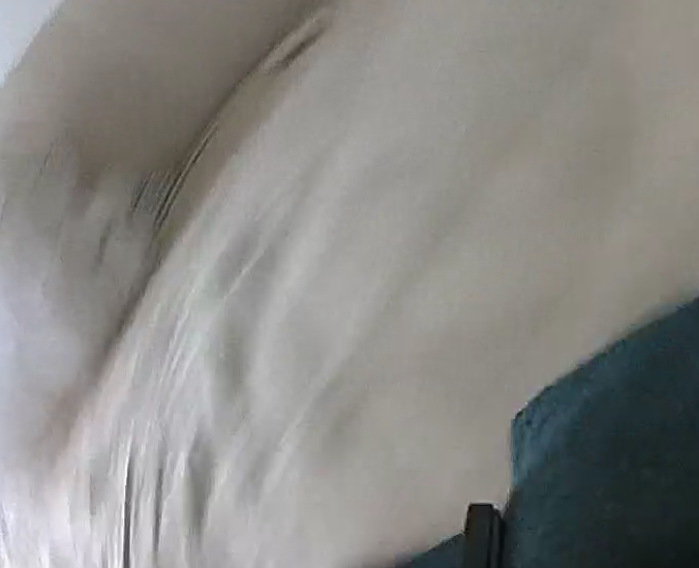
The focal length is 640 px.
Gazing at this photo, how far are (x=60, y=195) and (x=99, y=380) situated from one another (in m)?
0.433

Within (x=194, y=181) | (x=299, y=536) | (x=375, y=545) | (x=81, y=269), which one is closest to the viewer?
(x=375, y=545)

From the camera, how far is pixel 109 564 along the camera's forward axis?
22.14 inches

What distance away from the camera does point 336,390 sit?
0.373 meters

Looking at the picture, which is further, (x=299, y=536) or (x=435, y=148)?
(x=435, y=148)

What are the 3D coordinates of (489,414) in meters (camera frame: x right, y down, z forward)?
(0.058, 0.054, 0.257)

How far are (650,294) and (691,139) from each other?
8.7 cm

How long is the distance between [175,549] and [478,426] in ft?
0.995

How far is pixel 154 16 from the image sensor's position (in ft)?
5.170

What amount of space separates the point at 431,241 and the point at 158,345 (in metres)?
0.541

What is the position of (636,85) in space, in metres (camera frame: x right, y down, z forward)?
(0.151, -0.113, 0.312)

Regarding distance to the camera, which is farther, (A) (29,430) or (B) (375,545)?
(A) (29,430)

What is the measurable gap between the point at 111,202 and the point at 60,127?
0.395 metres

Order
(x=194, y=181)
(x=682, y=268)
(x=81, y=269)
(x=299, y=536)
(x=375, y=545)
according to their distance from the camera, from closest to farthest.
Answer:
1. (x=682, y=268)
2. (x=375, y=545)
3. (x=299, y=536)
4. (x=81, y=269)
5. (x=194, y=181)

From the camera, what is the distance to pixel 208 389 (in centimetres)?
55.9

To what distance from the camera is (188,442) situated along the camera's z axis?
1.741 feet

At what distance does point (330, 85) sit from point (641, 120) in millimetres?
658

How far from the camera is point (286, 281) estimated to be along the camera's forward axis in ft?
1.775

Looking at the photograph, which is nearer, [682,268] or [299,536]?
[682,268]

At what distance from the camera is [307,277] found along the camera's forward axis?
51.2 centimetres

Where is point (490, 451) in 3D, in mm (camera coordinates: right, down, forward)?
(55, 67, 244)

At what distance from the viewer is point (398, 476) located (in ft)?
0.924

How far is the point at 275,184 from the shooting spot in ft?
2.546
